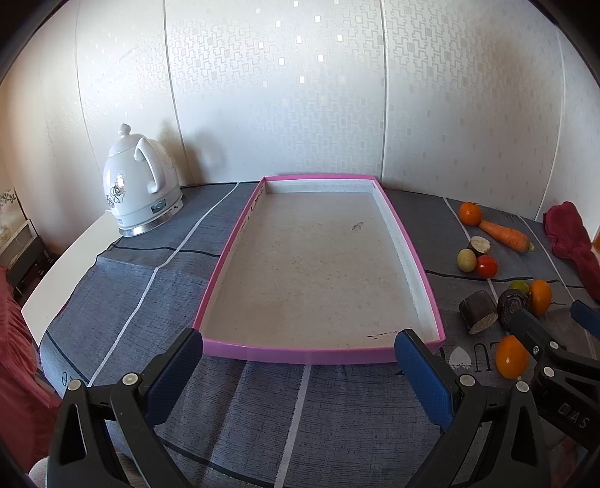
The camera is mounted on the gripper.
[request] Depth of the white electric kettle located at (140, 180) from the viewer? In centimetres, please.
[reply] about 29.0 centimeters
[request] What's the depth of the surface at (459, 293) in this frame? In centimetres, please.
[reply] about 19.5 centimeters
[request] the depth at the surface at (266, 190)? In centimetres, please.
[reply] about 37.5 centimeters
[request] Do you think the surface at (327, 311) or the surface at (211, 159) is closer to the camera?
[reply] the surface at (327, 311)
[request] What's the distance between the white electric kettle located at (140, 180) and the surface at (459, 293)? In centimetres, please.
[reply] about 46.1 centimeters
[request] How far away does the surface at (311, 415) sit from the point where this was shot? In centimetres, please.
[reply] about 13.2 centimeters
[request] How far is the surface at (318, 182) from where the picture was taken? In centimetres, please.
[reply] about 36.1 centimeters
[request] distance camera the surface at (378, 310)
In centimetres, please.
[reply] about 19.3 centimeters
